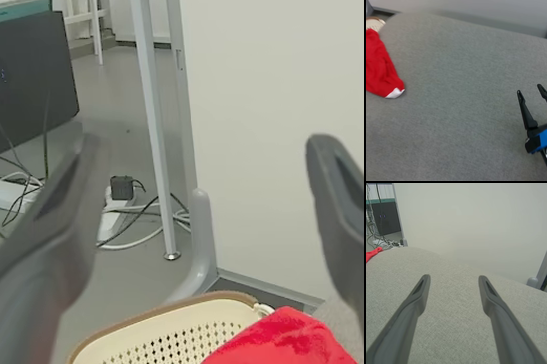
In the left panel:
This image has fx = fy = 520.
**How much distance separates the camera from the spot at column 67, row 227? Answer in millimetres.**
82 millimetres

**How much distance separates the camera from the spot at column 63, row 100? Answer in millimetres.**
1899 millimetres

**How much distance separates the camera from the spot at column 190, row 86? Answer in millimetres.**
893 millimetres

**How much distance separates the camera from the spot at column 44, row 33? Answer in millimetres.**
1779 millimetres

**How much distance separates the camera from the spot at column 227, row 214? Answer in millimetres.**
988 millimetres

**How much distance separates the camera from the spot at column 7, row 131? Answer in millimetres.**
1794 millimetres

